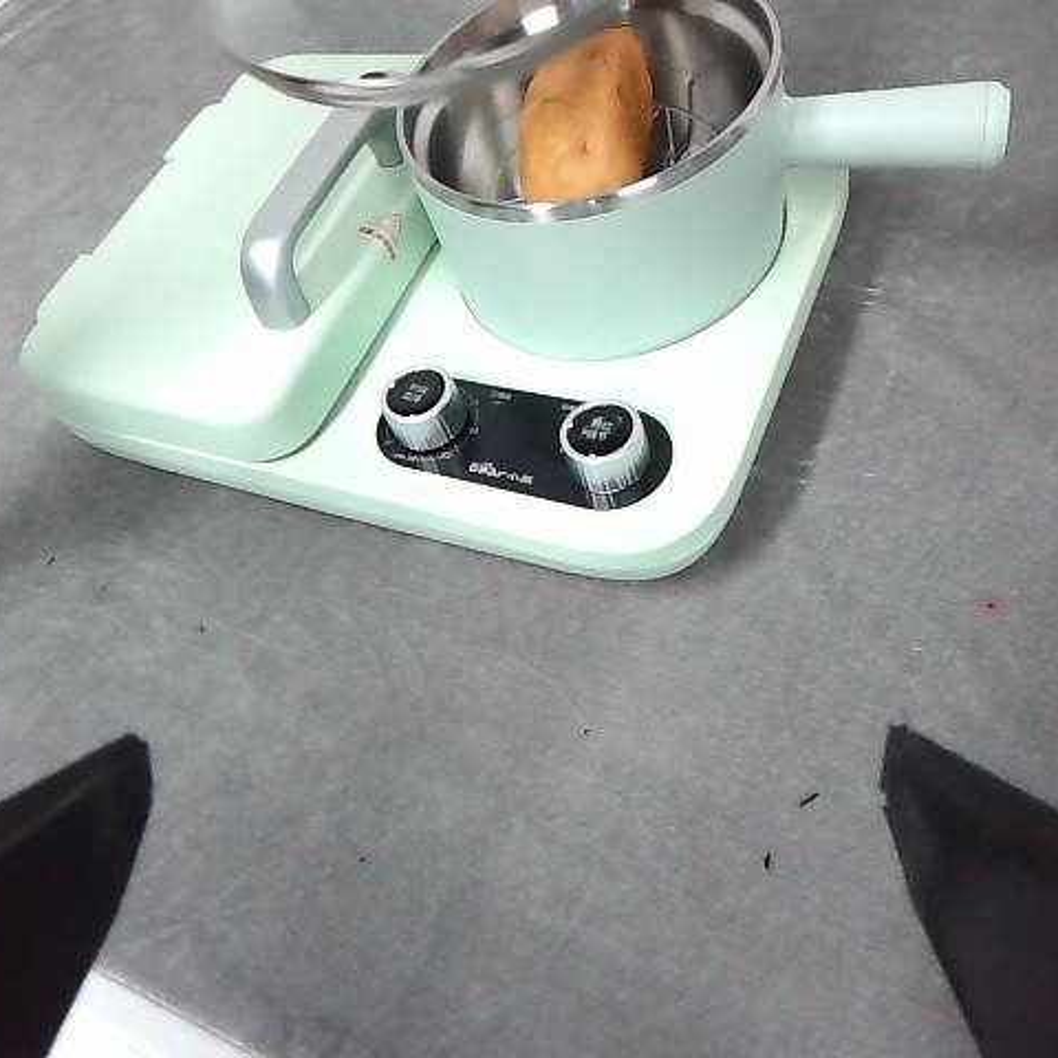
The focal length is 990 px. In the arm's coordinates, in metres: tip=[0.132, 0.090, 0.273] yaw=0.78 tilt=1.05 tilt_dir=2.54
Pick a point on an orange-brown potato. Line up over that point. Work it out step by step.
Orange-brown potato: at (589, 109)
Going straight down, the gripper lands: below the image
Gap right in the image ≈ -0.003 m
Gap up in the image ≈ 0.317 m
Image right, in the arm's axes = (cos(yaw), sin(yaw)) = (cos(0.78), sin(0.78)) = (0.711, 0.703)
Image up, in the arm's axes = (-sin(yaw), cos(yaw)) = (-0.703, 0.711)
Move = gap right * image right + gap up * image up = -0.003 * (0.711, 0.703) + 0.317 * (-0.703, 0.711) = (-0.225, 0.223) m
Goal = tip + move = (0.132, 0.090) + (-0.225, 0.223) = (-0.093, 0.313) m
Distance to move = sqrt((-0.225)^2 + 0.223^2) = 0.317 m
Already lined up (within 0.02 m)? 0.317 >= 0.02, so no
